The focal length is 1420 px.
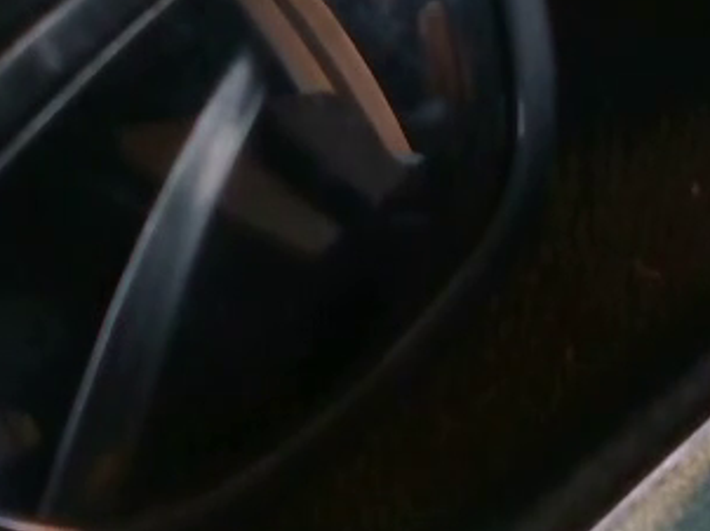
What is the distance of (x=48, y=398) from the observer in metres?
0.086

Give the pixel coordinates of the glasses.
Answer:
(153, 177)

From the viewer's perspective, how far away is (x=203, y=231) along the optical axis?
0.290 feet

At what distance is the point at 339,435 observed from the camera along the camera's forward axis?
0.297 ft

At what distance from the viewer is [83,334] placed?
87 mm

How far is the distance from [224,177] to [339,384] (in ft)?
0.050

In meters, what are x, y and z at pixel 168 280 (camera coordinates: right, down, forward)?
(-0.012, 0.001, 0.088)

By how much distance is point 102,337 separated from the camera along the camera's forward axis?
0.286 ft

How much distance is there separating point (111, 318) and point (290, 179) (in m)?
0.014

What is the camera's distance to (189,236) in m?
0.088

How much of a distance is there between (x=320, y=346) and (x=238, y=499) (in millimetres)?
11

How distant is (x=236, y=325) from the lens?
8.9 cm

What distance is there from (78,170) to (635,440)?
3.8cm

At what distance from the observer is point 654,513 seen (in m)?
0.115

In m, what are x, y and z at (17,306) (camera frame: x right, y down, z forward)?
(-0.020, 0.003, 0.086)
